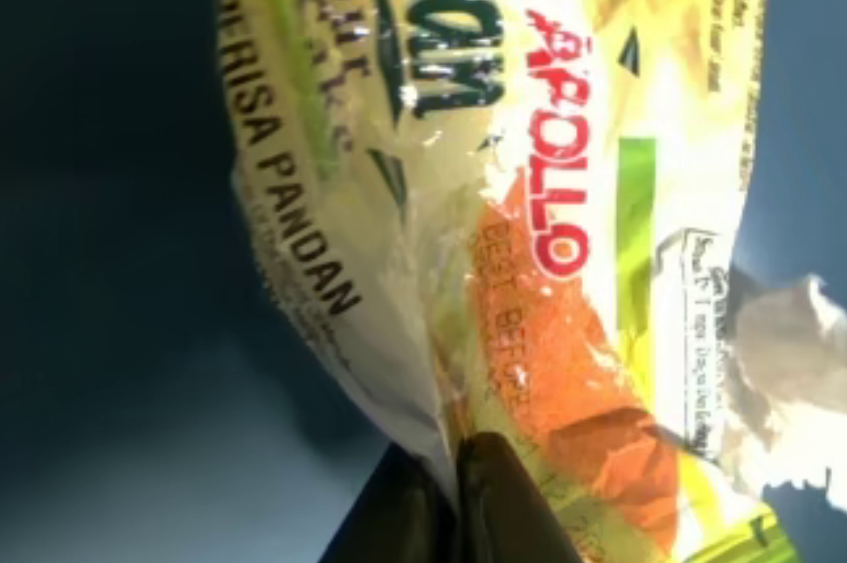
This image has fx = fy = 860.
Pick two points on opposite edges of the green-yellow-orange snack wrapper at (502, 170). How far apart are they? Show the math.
Physical size ≈ 5.7 cm
Edges: (235, 178), (751, 164)
Size in pixels = sqrt((751 - 235)^2 + (178 - 164)^2) = 516 px
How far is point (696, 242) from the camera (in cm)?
9.7
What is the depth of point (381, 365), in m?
0.084
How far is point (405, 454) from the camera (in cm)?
8.5
